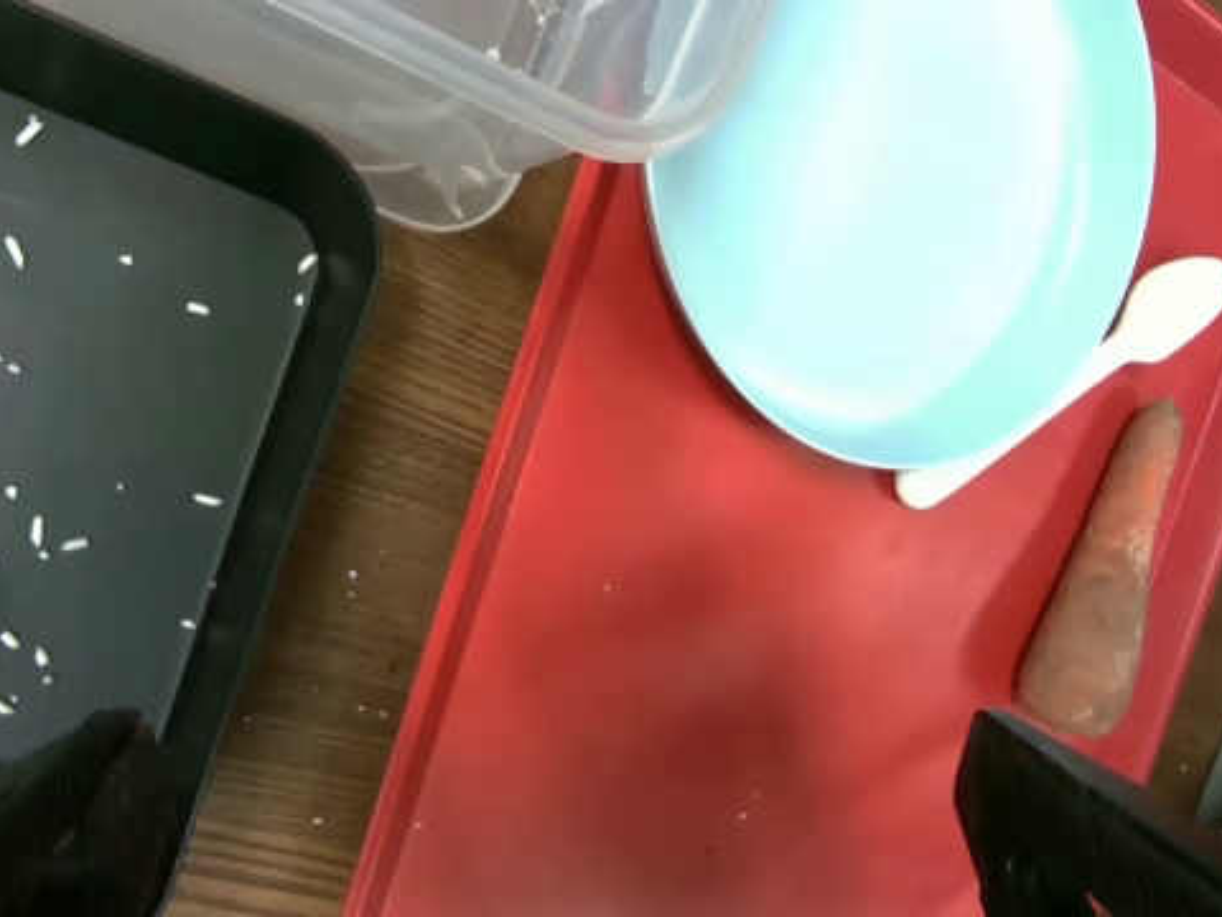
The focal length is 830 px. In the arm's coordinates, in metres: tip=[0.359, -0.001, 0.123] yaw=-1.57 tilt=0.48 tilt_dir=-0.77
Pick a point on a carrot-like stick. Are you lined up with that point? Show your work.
Carrot-like stick: at (1095, 574)
Where the gripper would land: (389, 530)
Gap right in the image ~ 0.249 m
Gap up in the image ~ -0.029 m
Image right, in the arm's axes = (cos(yaw), sin(yaw)) = (cos(-1.57), sin(-1.57)) = (0.001, -1.000)
Image up, in the arm's axes = (-sin(yaw), cos(yaw)) = (1.000, 0.001)
Move = gap right * image right + gap up * image up = 0.249 * (0.001, -1.000) + (-0.029) * (1.000, 0.001) = (-0.029, -0.249) m
New position = tip + move = (0.359, -0.001) + (-0.029, -0.249) = (0.330, -0.250) m
Length of the move = sqrt((-0.029)**2 + (-0.249)**2) = 0.251 m
Lined up (within 0.02 m)? 0.251 >= 0.02, so no
